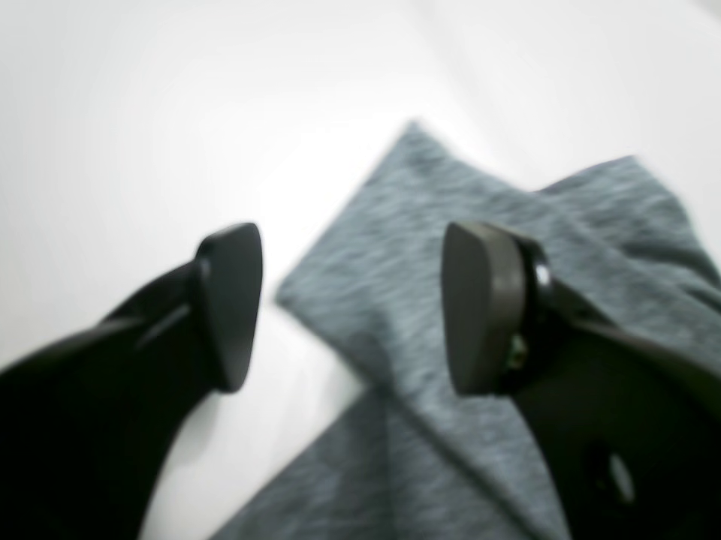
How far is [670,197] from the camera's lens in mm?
213

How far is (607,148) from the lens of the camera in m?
0.217

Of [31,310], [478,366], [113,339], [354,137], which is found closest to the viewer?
[113,339]

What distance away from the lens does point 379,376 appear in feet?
0.542

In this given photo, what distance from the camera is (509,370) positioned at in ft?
0.285

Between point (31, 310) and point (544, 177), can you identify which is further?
point (544, 177)

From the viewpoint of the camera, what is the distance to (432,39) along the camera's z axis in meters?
0.222

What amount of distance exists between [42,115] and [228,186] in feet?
0.291

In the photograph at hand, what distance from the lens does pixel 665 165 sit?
8.64 inches

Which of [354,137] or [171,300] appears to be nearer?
[171,300]

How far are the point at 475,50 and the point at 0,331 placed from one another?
10.09 inches

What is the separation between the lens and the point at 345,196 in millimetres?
188

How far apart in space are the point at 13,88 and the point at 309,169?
0.452 ft

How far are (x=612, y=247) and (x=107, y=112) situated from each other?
0.800 ft

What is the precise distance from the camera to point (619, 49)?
0.785ft

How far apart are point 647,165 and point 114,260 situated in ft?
0.865

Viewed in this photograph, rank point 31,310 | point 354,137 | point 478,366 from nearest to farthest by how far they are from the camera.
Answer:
point 478,366 < point 31,310 < point 354,137

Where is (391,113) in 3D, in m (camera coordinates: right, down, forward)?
(0.015, -0.078, 0.204)

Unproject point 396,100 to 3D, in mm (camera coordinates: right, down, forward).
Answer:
(18, -85, 207)

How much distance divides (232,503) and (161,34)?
0.214m

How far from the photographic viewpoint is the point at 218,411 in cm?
15.6

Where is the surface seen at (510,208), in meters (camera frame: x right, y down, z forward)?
(0.071, -0.029, 0.194)

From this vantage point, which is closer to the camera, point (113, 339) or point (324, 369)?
point (113, 339)
